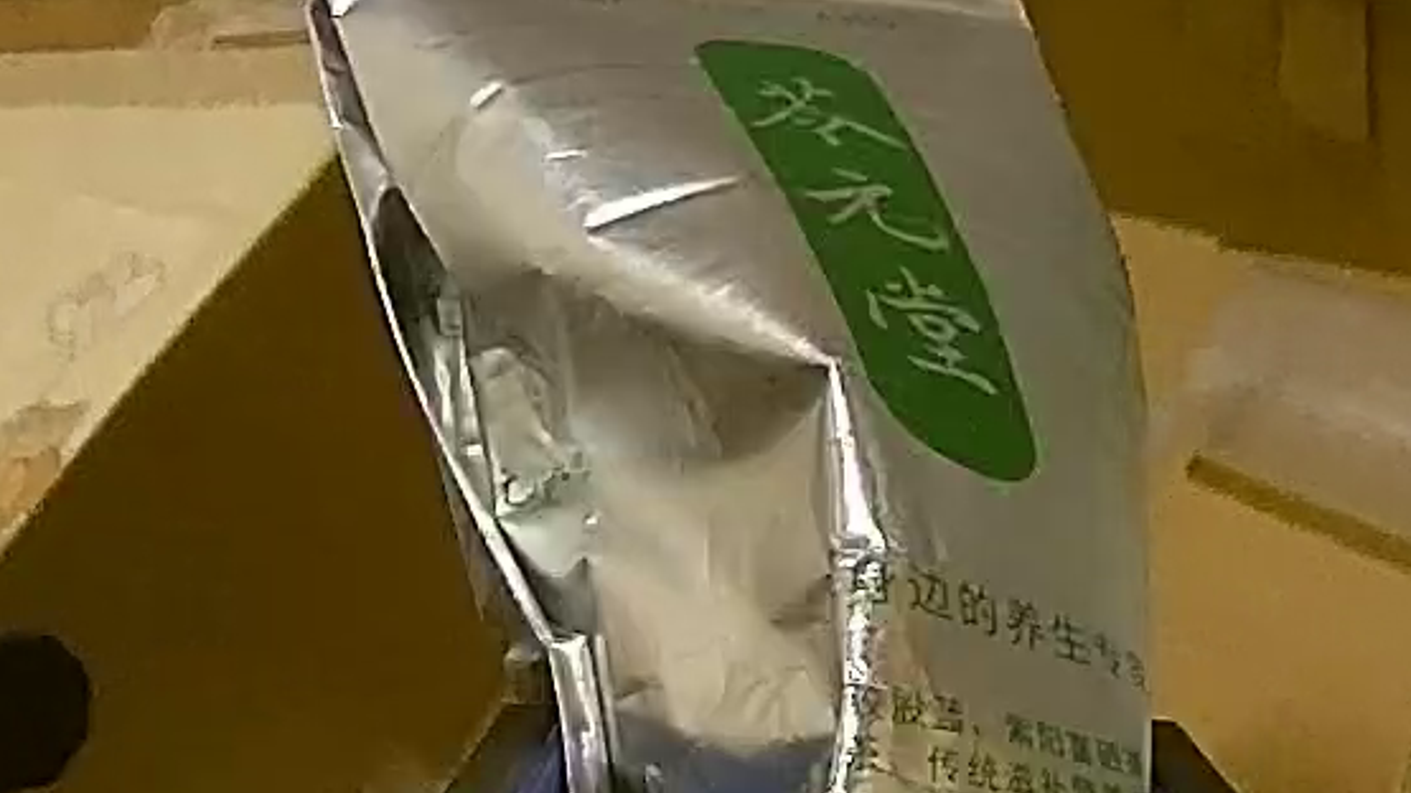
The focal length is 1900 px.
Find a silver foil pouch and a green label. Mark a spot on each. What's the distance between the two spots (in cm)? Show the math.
Silver foil pouch: at (741, 250), depth ≈ 12.2 cm
Green label: at (896, 260), depth ≈ 12.5 cm
Offset across the image ≈ 1.0 cm
Depth offset = 12.5 − 12.2 = 0.3 cm
Total distance = √(offset across the image² + depth offset²) = √(1.0² + 0.3²) = 1.0 cm
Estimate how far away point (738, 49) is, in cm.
13.0
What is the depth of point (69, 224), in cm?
104.4
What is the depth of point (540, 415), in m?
0.124
